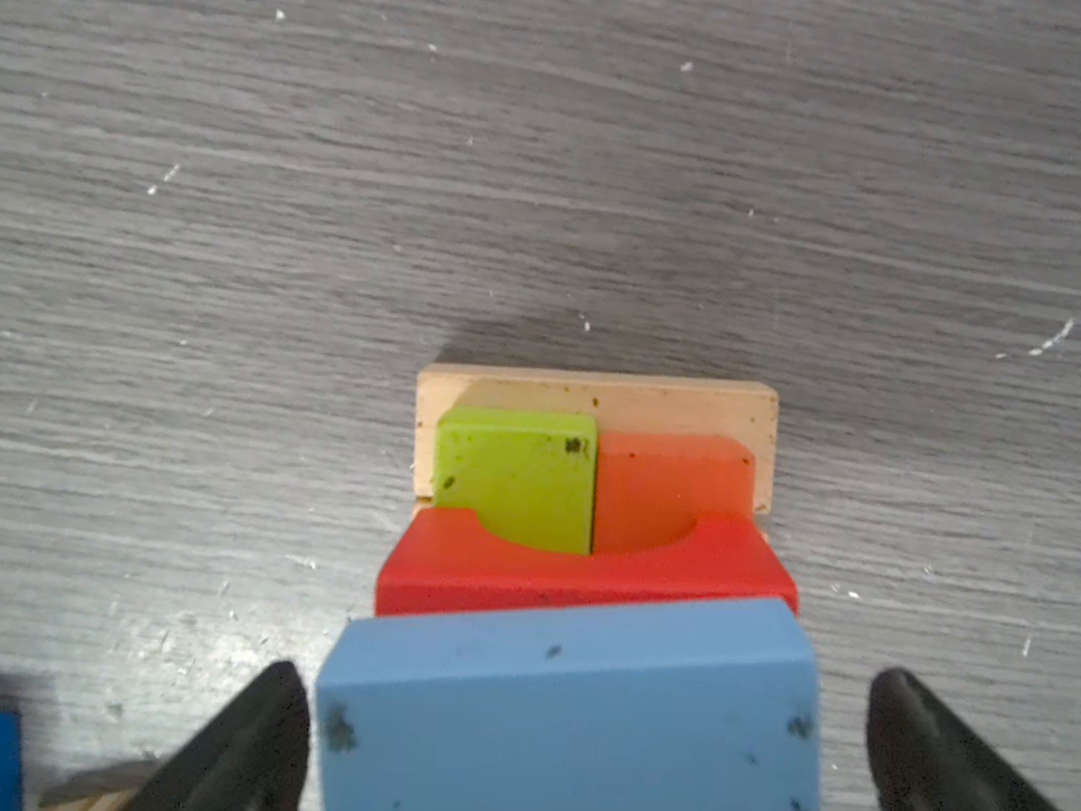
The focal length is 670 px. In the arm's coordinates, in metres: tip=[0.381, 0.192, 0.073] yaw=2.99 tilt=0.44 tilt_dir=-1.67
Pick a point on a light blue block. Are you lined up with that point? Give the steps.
Light blue block: pixel (570, 750)
Where the gripper would land: (589, 699)
Offset right in the picture: about -0.002 m
Offset up in the picture: about 0.003 m
Picture right, in the arm's axes = (cos(yaw), sin(yaw)) = (cos(2.99), sin(2.99)) = (-0.989, 0.151)
Picture up, in the arm's axes = (-sin(yaw), cos(yaw)) = (-0.151, -0.989)
Move = offset right * picture right + offset up * picture up = -0.002 * (-0.989, 0.151) + 0.003 * (-0.151, -0.989) = (0.002, -0.003) m
Target = tip + move = (0.381, 0.192) + (0.002, -0.003) = (0.383, 0.189) m
Distance to move = sqrt(0.002^2 + (-0.003)^2) = 0.004 m
Lined up (within 0.02 m)? 0.004 < 0.02, so yes
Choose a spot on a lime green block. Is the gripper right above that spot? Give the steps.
Lime green block: pixel (518, 477)
Where the gripper would land: (589, 699)
Offset right in the picture: about -0.014 m
Offset up in the picture: about 0.022 m
Picture right, in the arm's axes = (cos(yaw), sin(yaw)) = (cos(2.99), sin(2.99)) = (-0.989, 0.151)
Picture up, in the arm's axes = (-sin(yaw), cos(yaw)) = (-0.151, -0.989)
Move = offset right * picture right + offset up * picture up = -0.014 * (-0.989, 0.151) + 0.022 * (-0.151, -0.989) = (0.011, -0.024) m
Target = tip + move = (0.381, 0.192) + (0.011, -0.024) = (0.392, 0.168) m
Distance to move = sqrt(0.011^2 + (-0.024)^2) = 0.026 m
Lined up (within 0.02 m)? 0.026 >= 0.02, so no
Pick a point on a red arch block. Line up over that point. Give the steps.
Red arch block: pixel (584, 573)
Where the gripper would land: (589, 699)
Offset right in the picture: about -0.001 m
Offset up in the picture: about 0.014 m
Picture right, in the arm's axes = (cos(yaw), sin(yaw)) = (cos(2.99), sin(2.99)) = (-0.989, 0.151)
Picture up, in the arm's axes = (-sin(yaw), cos(yaw)) = (-0.151, -0.989)
Move = offset right * picture right + offset up * picture up = -0.001 * (-0.989, 0.151) + 0.014 * (-0.151, -0.989) = (-0.001, -0.014) m
Target = tip + move = (0.381, 0.192) + (-0.001, -0.014) = (0.380, 0.178) m
Distance to move = sqrt((-0.001)^2 + (-0.014)^2) = 0.014 m
Lined up already (within 0.02 m)? 0.014 < 0.02, so yes
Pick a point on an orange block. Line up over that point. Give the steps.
Orange block: pixel (667, 488)
Where the gripper would land: (589, 699)
Offset right in the picture: about 0.013 m
Offset up in the picture: about 0.020 m
Picture right, in the arm's axes = (cos(yaw), sin(yaw)) = (cos(2.99), sin(2.99)) = (-0.989, 0.151)
Picture up, in the arm's axes = (-sin(yaw), cos(yaw)) = (-0.151, -0.989)
Move = offset right * picture right + offset up * picture up = 0.013 * (-0.989, 0.151) + 0.020 * (-0.151, -0.989) = (-0.016, -0.018) m
Target = tip + move = (0.381, 0.192) + (-0.016, -0.018) = (0.365, 0.174) m
Distance to move = sqrt((-0.016)^2 + (-0.018)^2) = 0.024 m
Lined up already (within 0.02 m)? 0.024 >= 0.02, so no
